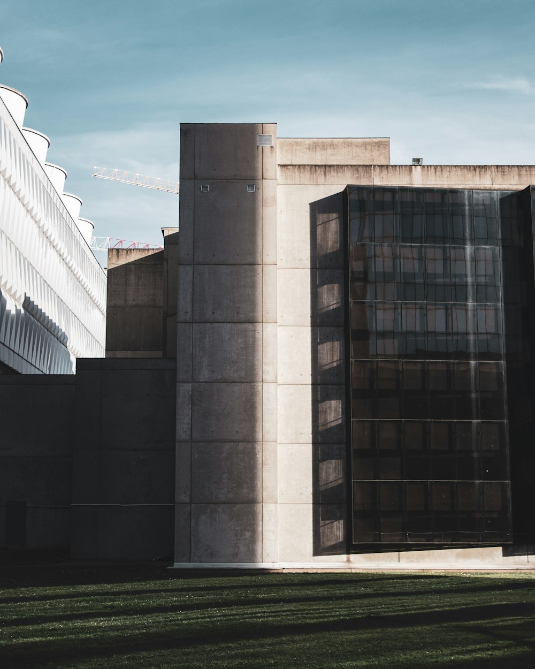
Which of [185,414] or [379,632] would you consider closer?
[379,632]

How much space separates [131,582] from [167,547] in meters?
8.81

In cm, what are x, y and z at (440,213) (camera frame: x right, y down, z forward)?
(734, -512, 3697)

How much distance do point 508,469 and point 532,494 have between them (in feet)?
4.53

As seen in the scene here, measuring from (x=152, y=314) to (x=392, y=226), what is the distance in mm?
20060

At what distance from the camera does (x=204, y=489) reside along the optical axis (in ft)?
115

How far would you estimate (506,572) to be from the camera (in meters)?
33.9

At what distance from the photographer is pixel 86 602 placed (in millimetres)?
22844

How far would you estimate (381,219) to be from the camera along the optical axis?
36.9m

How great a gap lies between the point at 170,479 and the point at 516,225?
60.6ft

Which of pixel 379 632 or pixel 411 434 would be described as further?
pixel 411 434

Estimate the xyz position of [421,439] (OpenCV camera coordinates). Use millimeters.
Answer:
(6276, 4289, 35562)

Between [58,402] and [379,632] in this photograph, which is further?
[58,402]

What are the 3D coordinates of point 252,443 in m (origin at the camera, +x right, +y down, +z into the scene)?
(-0.62, 4.44, 35.38)

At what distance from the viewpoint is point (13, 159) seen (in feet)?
198

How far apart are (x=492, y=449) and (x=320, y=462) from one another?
23.2 feet

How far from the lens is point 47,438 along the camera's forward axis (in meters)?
39.1

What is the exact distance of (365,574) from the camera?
32.3m

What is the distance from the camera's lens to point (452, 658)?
49.0 ft

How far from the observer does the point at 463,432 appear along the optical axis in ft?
117

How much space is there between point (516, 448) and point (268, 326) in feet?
37.4
